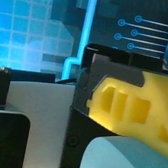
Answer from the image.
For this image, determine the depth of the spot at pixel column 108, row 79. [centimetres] 12 cm
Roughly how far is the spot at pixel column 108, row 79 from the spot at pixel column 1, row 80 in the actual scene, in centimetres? 5 cm
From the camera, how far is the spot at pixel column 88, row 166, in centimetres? 10 cm
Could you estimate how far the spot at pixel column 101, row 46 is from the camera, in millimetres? 163 mm
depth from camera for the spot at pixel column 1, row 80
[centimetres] 15 cm
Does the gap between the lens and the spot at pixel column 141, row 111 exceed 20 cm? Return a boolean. false
